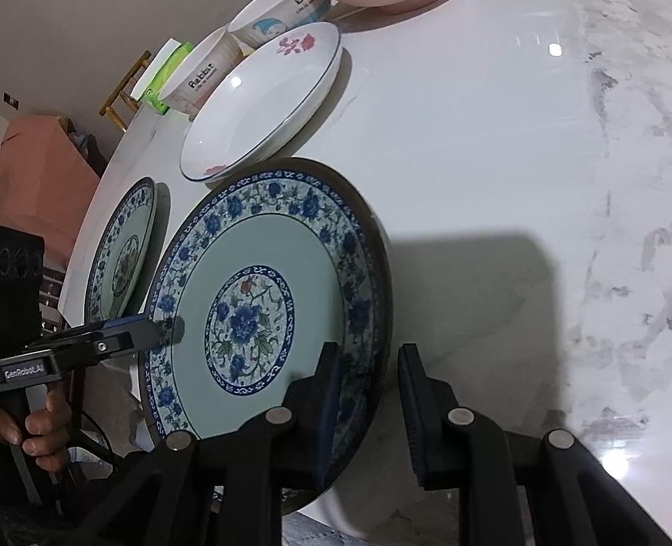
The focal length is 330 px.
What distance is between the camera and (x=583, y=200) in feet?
0.341

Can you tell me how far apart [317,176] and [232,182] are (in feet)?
0.239

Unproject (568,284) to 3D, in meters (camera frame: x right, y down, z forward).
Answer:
(0.085, 0.005, 0.100)

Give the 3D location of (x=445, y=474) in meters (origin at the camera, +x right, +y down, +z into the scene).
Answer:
(0.024, 0.046, 0.063)

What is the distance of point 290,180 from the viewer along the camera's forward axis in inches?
6.88

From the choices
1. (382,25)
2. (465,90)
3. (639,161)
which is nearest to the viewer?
(639,161)

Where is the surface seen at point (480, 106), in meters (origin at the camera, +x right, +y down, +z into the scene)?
(0.074, -0.087, 0.145)

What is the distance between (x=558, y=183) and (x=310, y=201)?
0.118 meters

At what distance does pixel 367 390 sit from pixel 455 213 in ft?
0.270

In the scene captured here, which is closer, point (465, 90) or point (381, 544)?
point (381, 544)

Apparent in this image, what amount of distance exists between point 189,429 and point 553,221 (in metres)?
0.219

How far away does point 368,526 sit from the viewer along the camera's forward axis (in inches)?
4.28

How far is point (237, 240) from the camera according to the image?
19.8cm

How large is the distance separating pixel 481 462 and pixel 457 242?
9.2 centimetres

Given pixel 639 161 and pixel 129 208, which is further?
pixel 129 208

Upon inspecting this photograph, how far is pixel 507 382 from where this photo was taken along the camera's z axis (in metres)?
0.102

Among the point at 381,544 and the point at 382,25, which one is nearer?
the point at 381,544

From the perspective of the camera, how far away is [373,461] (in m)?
0.119

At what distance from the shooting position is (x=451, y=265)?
12.9 cm

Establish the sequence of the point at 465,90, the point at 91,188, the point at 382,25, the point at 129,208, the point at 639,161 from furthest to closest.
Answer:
the point at 91,188 > the point at 129,208 > the point at 382,25 > the point at 465,90 > the point at 639,161

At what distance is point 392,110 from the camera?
178 mm

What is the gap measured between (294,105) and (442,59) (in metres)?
0.119

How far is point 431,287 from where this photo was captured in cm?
13.1
